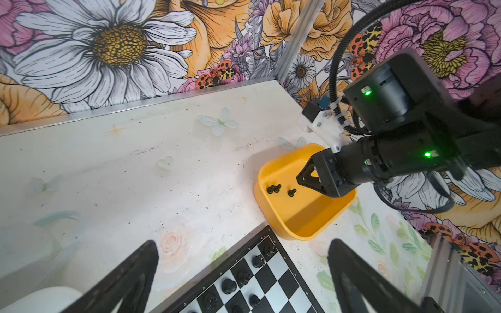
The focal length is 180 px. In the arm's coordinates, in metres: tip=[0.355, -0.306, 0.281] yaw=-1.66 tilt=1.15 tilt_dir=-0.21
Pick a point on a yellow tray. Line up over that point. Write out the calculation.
Yellow tray: at (303, 224)
Where the gripper would land: (199, 284)
Error right in the picture ≈ 0.220 m
Error up in the picture ≈ 0.107 m
Picture right, in the arm's axes = (cos(yaw), sin(yaw)) = (cos(-1.66), sin(-1.66)) = (-0.089, -0.996)
Picture up, in the arm's axes = (-sin(yaw), cos(yaw)) = (0.996, -0.089)
Move = error right * picture right + error up * picture up = 0.220 * (-0.089, -0.996) + 0.107 * (0.996, -0.089) = (0.087, -0.229) m
New position = tip + move = (0.355, -0.306) + (0.087, -0.229) = (0.442, -0.535) m
Distance to move = sqrt(0.087^2 + (-0.229)^2) = 0.245 m
Already lined up (within 0.02 m)? 0.245 >= 0.02, so no
